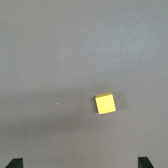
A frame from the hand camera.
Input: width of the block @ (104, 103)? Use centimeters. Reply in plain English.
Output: roughly 5.3 centimeters
